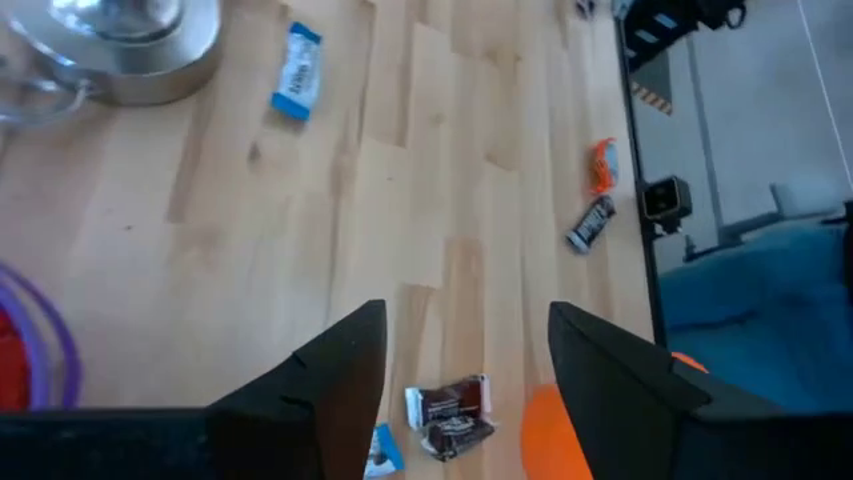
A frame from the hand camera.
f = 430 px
From the wrist camera's view, which side of the light-blue bar at [297, 88] faces toward the gripper: left or right?
Answer: right
To stop the light-blue bar at [297, 88] from being pushed sideways into the dark bar at [449, 407], which side of the light-blue bar at [297, 88] should a stopper go on, right or left, as the camera sees it?
Answer: right
